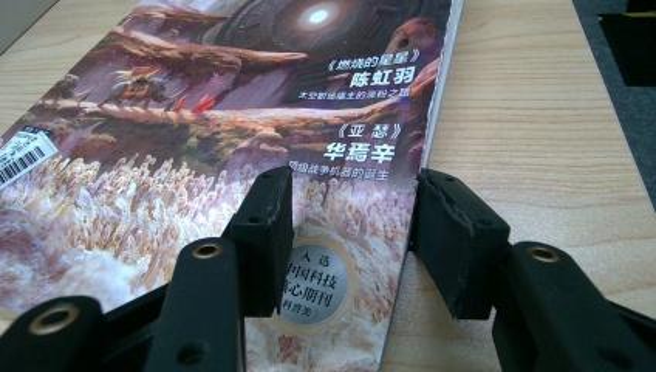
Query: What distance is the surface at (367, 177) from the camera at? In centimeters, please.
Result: It's about 9.3 centimeters away.
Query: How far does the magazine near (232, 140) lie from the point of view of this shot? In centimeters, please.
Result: Approximately 12.6 centimeters.
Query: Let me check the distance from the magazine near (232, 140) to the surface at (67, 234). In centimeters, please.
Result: 6.6 centimeters
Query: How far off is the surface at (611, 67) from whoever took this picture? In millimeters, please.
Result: That's 847 millimeters.
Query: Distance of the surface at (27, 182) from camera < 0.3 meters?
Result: yes
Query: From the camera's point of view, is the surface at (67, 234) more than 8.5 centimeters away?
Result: yes
